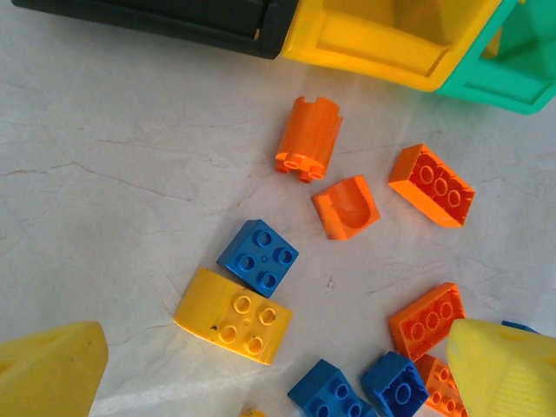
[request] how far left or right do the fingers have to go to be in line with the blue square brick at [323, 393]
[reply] 2.9 centimetres to the right.
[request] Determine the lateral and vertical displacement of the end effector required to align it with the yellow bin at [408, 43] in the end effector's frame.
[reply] 8.2 centimetres to the right; 7.3 centimetres up.
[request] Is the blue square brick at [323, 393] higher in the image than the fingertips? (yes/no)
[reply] No.
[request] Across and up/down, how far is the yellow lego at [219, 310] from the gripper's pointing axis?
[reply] 2.8 centimetres to the left; 5.0 centimetres down.
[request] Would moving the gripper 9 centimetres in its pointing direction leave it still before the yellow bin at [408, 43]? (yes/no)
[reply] Yes.
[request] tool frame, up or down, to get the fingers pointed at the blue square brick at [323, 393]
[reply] Down.
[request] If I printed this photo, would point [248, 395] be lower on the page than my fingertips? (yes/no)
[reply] Yes.
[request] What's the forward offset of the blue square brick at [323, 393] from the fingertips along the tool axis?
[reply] Roughly 6.2 centimetres.
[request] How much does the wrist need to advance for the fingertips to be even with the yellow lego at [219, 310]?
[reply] Roughly 6.5 centimetres.
